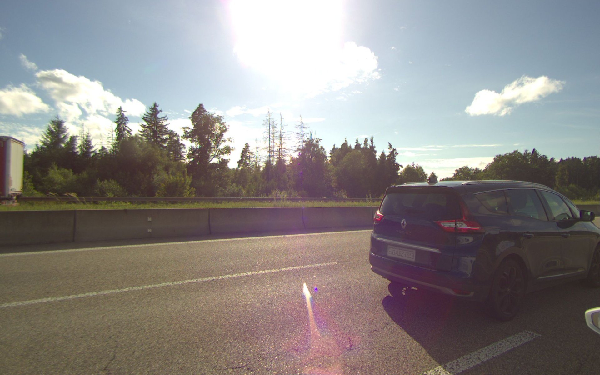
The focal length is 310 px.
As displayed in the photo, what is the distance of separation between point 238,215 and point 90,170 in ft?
184

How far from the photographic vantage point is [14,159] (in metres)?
16.0

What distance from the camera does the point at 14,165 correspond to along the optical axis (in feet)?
52.4

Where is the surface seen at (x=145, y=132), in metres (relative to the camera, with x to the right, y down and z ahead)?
(-39.65, -13.81, 77.91)

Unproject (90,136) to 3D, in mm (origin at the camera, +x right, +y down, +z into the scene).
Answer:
(-44726, -10821, 64855)

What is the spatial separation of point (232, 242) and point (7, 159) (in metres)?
15.6

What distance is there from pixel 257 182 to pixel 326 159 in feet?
70.9

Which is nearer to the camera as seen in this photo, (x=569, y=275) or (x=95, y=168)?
(x=569, y=275)

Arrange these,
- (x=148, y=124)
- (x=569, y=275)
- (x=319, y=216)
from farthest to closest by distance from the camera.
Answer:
1. (x=148, y=124)
2. (x=319, y=216)
3. (x=569, y=275)

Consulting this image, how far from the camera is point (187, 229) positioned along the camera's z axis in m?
9.47

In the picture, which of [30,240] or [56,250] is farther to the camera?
[30,240]

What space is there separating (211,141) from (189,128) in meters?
5.64

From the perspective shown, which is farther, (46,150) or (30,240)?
(46,150)

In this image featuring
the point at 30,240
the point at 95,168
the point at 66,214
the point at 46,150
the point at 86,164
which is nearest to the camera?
the point at 30,240

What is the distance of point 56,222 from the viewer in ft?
26.1

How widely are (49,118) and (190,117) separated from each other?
92.6 ft

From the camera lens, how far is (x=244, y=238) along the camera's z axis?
29.1 feet

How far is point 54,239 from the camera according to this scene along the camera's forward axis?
7770mm

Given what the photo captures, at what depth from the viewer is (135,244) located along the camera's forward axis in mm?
7610

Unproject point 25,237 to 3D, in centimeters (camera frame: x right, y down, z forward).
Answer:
(-677, 113, 752)

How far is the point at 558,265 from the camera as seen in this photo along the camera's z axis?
4370 millimetres

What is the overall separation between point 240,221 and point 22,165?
14.0 m

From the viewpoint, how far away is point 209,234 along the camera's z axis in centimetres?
926
